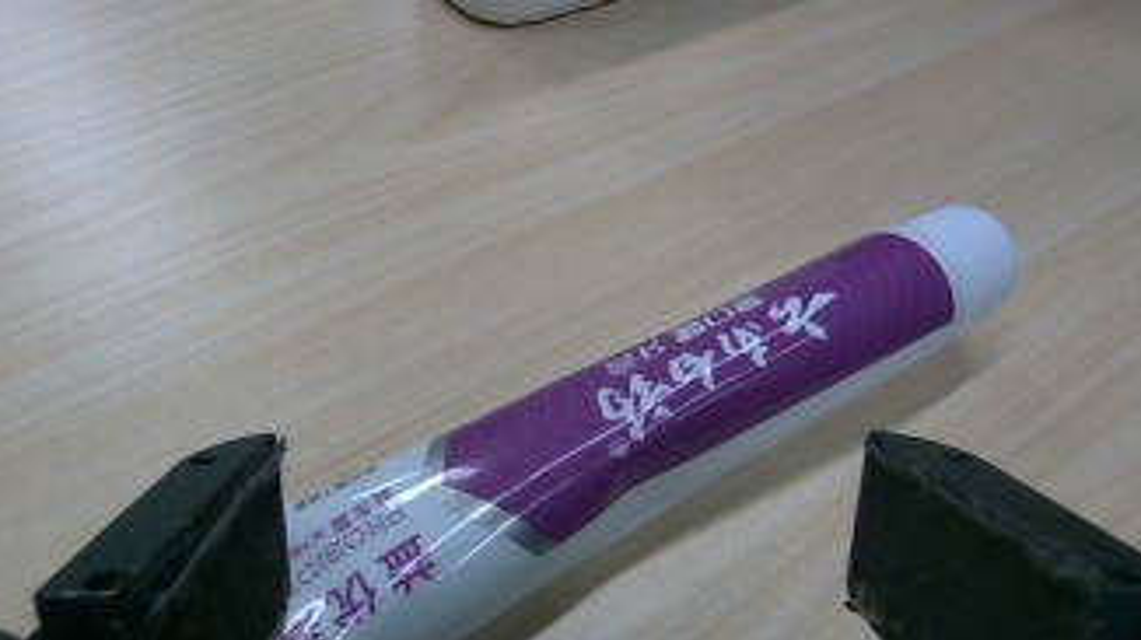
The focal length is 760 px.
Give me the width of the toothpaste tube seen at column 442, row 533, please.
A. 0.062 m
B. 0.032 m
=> B
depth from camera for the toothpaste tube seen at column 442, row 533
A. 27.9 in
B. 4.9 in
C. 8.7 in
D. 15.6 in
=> B
